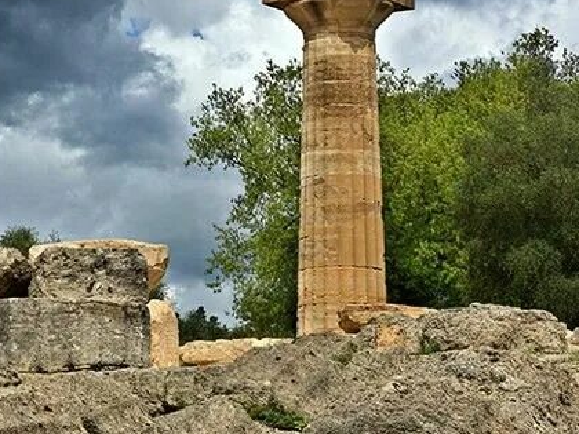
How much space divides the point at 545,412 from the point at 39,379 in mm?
3812

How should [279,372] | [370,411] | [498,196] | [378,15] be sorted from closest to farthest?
1. [370,411]
2. [279,372]
3. [378,15]
4. [498,196]

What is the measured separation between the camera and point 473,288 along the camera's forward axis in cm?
3716

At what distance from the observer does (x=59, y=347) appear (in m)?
11.4

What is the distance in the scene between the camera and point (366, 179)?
26605 millimetres

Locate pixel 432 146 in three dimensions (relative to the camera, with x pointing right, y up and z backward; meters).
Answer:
(3.65, 1.80, -43.34)

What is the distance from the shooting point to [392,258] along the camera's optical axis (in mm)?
43278

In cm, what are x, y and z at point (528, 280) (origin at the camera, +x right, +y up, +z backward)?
(493, -131, -3511)

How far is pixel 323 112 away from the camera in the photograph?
26301 millimetres

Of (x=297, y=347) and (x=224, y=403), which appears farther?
(x=297, y=347)

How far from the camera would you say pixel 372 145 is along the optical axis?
26.8 metres

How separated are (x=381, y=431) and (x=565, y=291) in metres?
27.0

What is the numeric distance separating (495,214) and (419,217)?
21.9 feet

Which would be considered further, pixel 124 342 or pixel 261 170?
pixel 261 170

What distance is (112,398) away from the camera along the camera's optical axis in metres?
10.2

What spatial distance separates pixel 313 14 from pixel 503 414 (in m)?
18.0

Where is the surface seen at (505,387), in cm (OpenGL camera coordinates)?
(105, -83, -831)

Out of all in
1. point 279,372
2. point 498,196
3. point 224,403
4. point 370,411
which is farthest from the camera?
point 498,196

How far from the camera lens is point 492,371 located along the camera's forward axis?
8.49m

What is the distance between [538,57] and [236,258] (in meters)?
11.8

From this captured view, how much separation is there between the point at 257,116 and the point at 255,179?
1960mm

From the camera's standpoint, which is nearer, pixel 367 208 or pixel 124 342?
pixel 124 342

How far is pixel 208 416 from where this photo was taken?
32.9ft
